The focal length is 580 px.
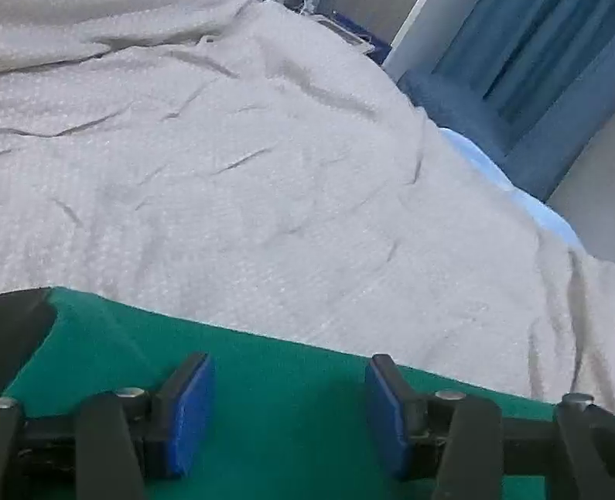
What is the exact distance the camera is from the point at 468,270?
449 millimetres

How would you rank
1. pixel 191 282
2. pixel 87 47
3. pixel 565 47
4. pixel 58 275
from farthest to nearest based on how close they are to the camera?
pixel 565 47 → pixel 87 47 → pixel 191 282 → pixel 58 275

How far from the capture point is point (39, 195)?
285 mm

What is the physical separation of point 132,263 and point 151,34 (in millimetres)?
252

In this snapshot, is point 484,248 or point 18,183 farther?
point 484,248

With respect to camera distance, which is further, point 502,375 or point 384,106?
point 384,106

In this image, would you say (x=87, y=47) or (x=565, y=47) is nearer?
(x=87, y=47)

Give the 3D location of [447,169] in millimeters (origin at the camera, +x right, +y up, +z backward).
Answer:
(140, 79, -563)

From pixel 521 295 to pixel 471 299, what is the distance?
75 mm

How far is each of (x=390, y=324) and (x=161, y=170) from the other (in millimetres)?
173

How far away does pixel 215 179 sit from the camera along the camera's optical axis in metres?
0.38

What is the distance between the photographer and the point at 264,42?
0.53 meters

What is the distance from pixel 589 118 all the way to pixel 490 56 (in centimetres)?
71.6

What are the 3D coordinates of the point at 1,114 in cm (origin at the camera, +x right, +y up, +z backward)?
(-19.3, 8.6, -32.4)

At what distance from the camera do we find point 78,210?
29.1cm

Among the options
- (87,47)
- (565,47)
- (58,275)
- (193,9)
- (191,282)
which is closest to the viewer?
(58,275)

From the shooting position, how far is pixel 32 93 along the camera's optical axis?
35.1cm

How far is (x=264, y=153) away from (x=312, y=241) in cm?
8.9

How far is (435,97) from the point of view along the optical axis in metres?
1.51

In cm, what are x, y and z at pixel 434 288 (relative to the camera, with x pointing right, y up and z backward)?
(9.0, -2.7, -40.5)

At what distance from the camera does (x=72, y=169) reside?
318 mm

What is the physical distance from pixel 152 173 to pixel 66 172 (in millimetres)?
59

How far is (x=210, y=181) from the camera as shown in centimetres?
37.7
